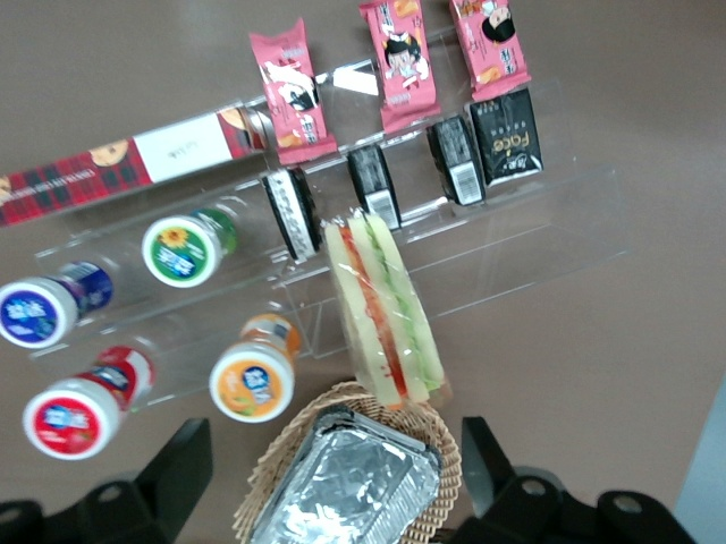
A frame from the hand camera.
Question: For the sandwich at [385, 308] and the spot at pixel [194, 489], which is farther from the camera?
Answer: the sandwich at [385, 308]

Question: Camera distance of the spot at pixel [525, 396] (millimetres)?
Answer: 564 mm

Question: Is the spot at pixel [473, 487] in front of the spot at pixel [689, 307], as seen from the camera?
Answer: yes

